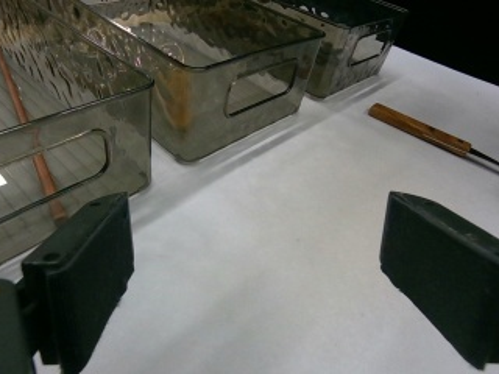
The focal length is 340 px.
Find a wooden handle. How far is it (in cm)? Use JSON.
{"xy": [381, 112], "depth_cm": 34.4}
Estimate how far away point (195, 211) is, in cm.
22.4
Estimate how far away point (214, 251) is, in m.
0.203
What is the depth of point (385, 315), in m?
0.188
